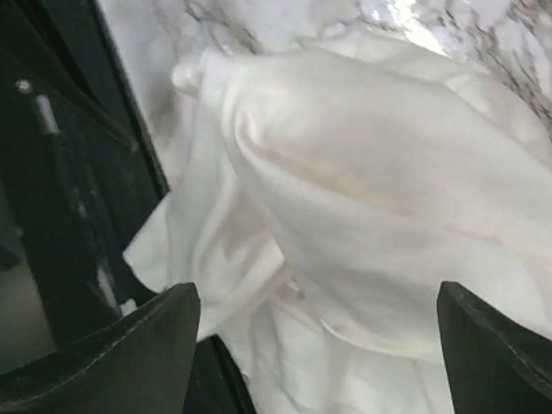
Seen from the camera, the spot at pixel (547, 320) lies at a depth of 22.1cm.
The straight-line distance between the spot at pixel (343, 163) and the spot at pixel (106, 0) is 31.7cm.
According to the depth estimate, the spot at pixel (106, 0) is 44.3cm from the camera.
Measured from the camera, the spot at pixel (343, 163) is 21.3cm away.
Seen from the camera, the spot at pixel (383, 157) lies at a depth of 21.6cm.
